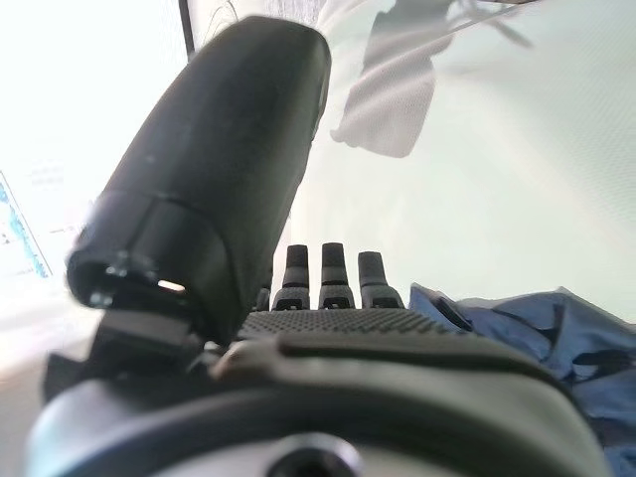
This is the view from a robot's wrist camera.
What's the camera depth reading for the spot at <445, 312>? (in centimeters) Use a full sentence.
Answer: The distance between the camera and the spot at <445, 312> comes out to 37.8 cm.
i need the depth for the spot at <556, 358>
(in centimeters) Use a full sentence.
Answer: In camera coordinates, the spot at <556, 358> has a depth of 27.6 cm.
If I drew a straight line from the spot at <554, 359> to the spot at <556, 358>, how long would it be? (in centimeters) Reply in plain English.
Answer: Straight-line distance, the spot at <554, 359> to the spot at <556, 358>: 0.3 cm.
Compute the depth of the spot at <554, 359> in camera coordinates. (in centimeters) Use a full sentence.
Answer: Measured from the camera, the spot at <554, 359> is 27.8 cm away.
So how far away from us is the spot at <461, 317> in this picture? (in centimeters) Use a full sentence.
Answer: Measured from the camera, the spot at <461, 317> is 36.2 cm away.
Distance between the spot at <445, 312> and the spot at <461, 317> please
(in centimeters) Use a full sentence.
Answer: The 3D distance between the spot at <445, 312> and the spot at <461, 317> comes to 2.0 cm.
